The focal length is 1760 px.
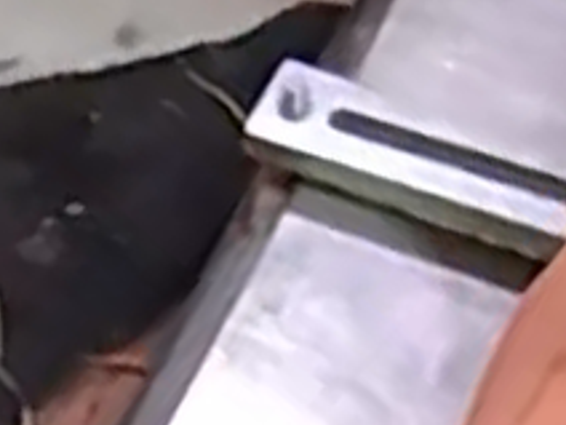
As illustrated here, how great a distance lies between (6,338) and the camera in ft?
1.711

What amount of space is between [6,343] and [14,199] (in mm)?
55

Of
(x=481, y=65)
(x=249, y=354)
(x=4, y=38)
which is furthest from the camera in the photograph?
(x=4, y=38)

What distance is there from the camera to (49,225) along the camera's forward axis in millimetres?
548

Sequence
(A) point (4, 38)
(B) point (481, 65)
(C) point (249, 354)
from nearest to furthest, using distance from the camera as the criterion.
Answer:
(C) point (249, 354)
(B) point (481, 65)
(A) point (4, 38)

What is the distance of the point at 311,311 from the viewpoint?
0.456 m

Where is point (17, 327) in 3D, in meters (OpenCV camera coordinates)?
(-0.080, 0.034, 0.524)

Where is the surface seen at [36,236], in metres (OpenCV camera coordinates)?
(-0.077, 0.007, 0.545)

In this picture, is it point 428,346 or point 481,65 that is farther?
point 481,65

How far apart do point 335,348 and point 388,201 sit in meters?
0.049

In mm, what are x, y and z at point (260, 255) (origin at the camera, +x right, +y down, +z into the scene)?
(-6, 11, 465)

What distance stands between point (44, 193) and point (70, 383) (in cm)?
6.7

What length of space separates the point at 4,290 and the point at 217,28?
146mm

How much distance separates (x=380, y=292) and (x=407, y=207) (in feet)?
0.091

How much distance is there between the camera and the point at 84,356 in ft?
1.735

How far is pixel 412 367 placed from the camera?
1.476 ft

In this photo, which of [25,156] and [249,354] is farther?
[25,156]

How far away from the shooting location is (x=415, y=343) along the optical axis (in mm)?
454

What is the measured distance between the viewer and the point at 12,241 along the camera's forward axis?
54.3 cm

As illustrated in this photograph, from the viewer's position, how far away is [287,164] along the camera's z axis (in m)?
0.481

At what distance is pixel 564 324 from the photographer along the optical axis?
0.369m

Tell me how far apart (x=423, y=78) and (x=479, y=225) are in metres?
0.057

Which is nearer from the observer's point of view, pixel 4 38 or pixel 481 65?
pixel 481 65
